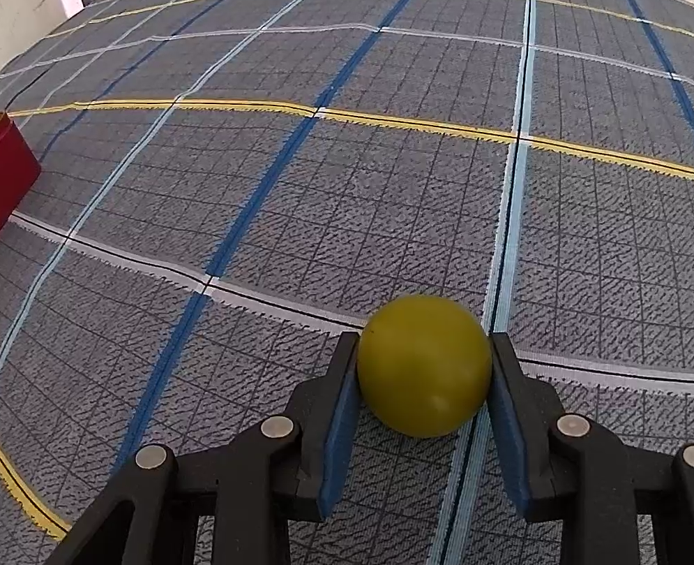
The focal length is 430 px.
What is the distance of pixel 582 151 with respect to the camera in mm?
168

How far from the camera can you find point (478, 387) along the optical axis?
0.096 m

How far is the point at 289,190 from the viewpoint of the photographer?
0.589ft

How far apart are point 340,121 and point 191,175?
0.079 metres

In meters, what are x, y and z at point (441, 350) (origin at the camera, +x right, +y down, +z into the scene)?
(0.021, 0.016, 0.096)

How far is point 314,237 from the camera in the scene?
0.533ft

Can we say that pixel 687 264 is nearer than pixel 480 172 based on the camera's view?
Yes

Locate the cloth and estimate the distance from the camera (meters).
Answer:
[566, 208], 0.152 meters

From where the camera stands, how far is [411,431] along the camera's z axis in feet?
0.337

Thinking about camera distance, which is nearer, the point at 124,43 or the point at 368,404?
the point at 368,404

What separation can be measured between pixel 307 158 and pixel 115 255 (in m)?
0.100

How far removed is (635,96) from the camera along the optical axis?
0.188 metres

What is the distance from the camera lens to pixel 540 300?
13.2 centimetres

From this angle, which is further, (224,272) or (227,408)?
(224,272)

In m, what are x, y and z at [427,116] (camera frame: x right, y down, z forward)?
(0.038, -0.080, 0.196)

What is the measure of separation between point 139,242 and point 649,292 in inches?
8.16

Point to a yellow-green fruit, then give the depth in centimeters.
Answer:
(425,365), 9.5 centimeters

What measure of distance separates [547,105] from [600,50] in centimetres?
9.6

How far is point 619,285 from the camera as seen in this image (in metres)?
0.129
